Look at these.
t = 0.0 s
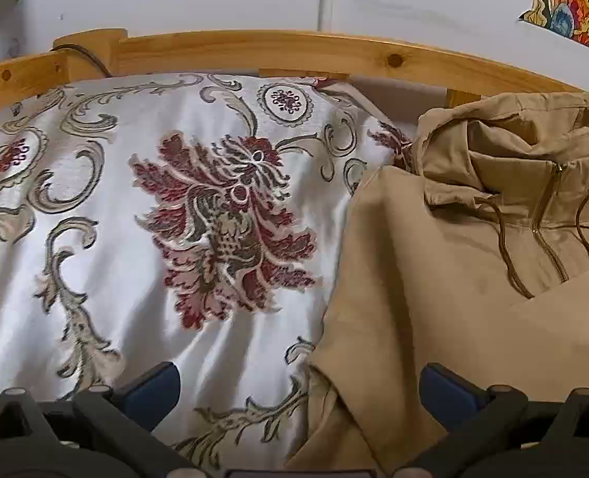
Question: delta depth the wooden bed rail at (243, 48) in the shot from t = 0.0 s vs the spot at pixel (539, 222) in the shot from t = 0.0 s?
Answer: Approx. 108 millimetres.

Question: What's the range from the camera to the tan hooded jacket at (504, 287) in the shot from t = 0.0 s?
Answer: Approx. 302 millimetres.

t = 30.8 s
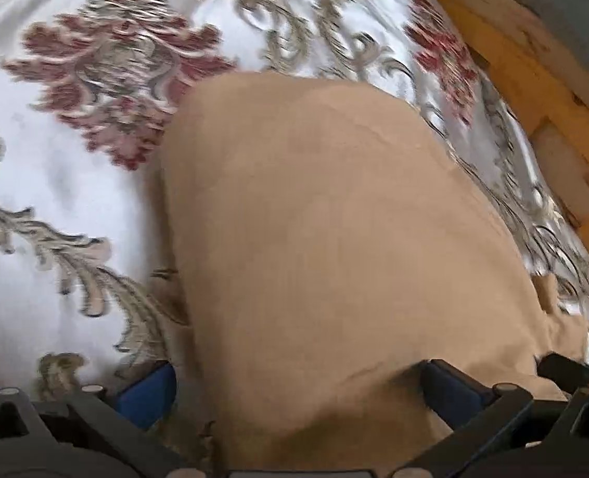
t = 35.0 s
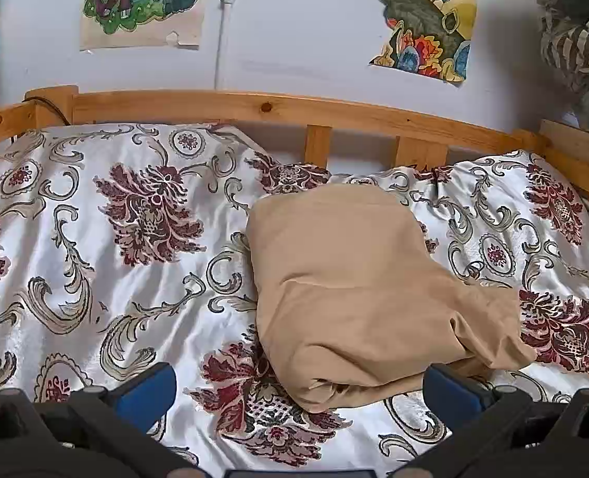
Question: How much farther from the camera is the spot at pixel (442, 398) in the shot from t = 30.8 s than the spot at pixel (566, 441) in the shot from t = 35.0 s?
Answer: 58 millimetres.

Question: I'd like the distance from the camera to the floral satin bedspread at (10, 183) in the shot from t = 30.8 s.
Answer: Approx. 150 millimetres.

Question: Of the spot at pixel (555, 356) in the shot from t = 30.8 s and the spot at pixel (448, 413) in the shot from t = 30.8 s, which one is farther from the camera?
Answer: The spot at pixel (555, 356) in the shot from t = 30.8 s.

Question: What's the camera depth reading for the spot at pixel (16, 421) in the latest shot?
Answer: Approx. 67 millimetres.

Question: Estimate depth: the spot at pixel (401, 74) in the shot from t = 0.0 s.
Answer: Approx. 468 millimetres.

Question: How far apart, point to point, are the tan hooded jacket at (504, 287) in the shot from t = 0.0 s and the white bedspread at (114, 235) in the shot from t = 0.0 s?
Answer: Approx. 311 millimetres.

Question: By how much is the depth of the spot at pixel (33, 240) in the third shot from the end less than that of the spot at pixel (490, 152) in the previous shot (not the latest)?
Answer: 248 millimetres.

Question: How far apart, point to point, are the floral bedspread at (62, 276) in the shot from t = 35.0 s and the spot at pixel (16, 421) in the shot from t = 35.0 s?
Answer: Approx. 289 millimetres.

